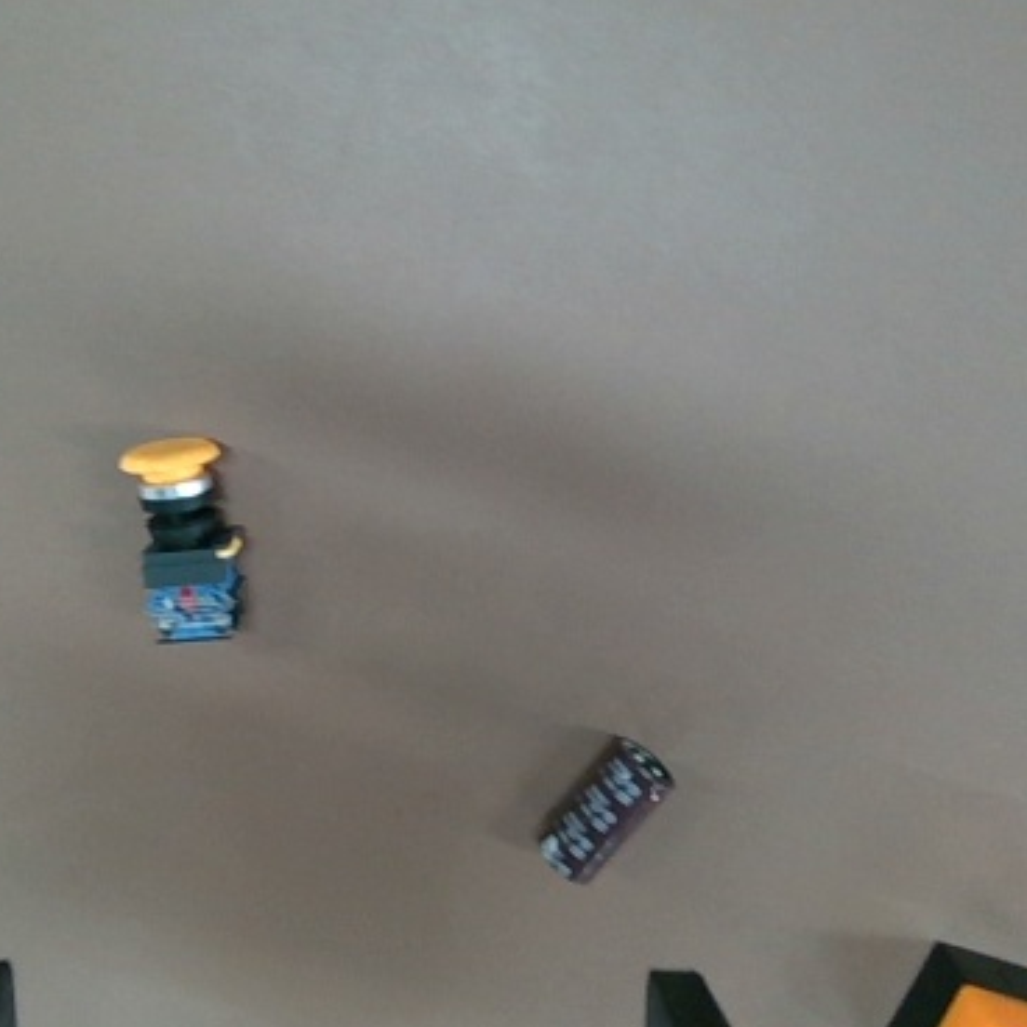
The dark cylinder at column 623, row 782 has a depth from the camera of 18 inches.
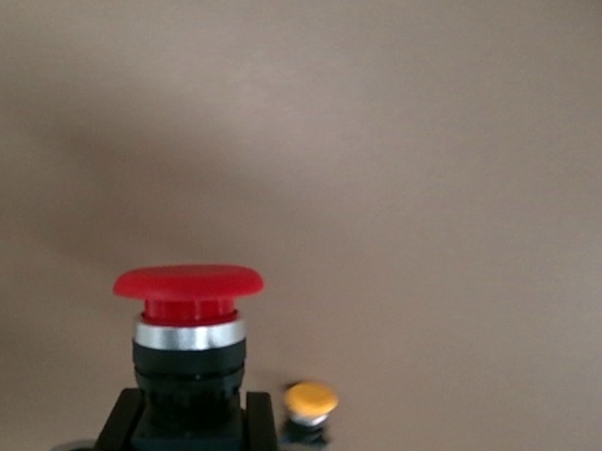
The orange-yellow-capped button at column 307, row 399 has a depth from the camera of 17 inches.
